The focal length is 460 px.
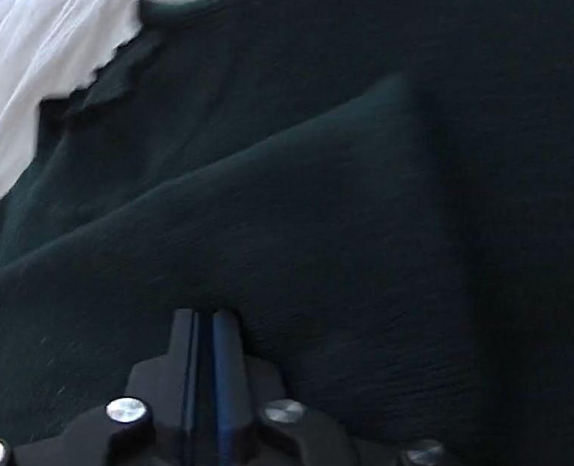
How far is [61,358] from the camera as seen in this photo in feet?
0.52

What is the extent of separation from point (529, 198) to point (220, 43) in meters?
0.12

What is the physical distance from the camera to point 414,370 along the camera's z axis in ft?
0.32

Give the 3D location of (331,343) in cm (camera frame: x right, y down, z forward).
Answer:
(1.1, 2.6, 10.9)

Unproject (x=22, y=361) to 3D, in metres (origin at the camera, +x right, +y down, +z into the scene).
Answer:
(-0.112, 0.059, 0.172)

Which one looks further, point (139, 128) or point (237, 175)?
point (139, 128)

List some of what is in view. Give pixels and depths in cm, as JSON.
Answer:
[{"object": "sweater", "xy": [505, 205], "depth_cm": 9.6}]

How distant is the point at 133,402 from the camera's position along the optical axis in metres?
0.08

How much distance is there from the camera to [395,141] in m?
0.11

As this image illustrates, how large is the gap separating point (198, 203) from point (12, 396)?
0.13 metres

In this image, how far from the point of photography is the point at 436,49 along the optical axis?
11.5 centimetres

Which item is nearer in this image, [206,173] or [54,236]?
[206,173]

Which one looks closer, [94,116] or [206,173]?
[206,173]

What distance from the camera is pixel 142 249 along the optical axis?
0.15m

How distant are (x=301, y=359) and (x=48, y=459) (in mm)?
64

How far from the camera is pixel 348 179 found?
0.377 feet

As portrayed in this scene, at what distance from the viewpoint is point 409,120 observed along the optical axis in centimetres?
11.2

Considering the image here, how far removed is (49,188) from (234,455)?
0.598 ft
